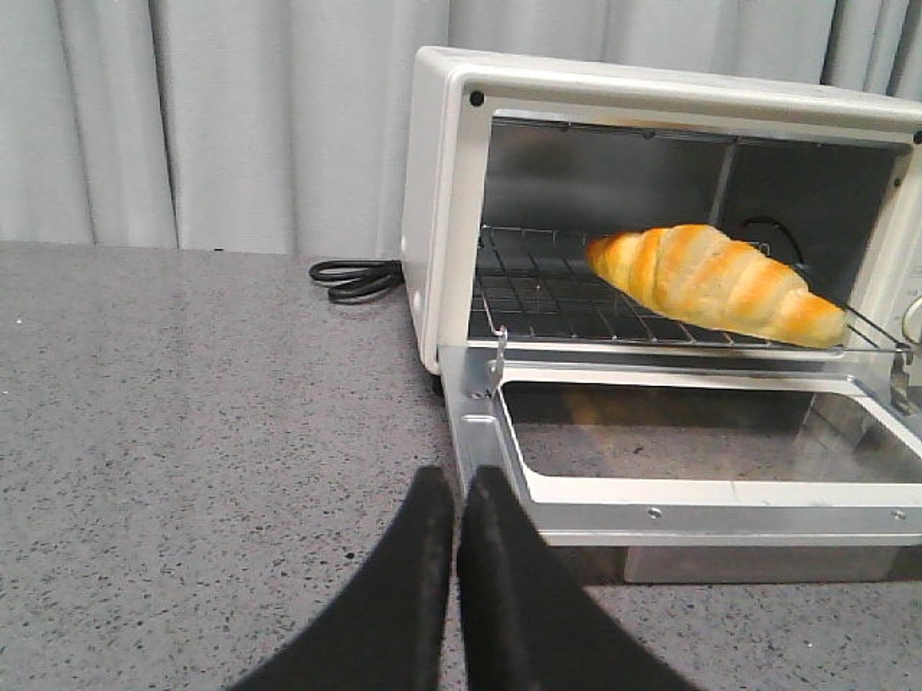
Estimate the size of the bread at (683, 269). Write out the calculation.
Physical size ≈ 15.2 cm
Opposite edges: (589, 244), (843, 314)
Apparent size = √((843 - 589)² + (314 - 244)²) = 263 px
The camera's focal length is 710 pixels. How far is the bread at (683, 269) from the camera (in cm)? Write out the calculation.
Distance from the camera = focal length · physical size / apparent size = 710 · 15.2 / 263 = 41.0 cm
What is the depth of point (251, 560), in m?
0.31
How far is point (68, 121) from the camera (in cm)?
61.8
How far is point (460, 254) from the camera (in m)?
0.41
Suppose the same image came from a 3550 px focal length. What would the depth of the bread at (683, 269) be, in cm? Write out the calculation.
Distance from the camera = focal length · physical size / apparent size = 3550 · 15.2 / 263 = 205.2 cm
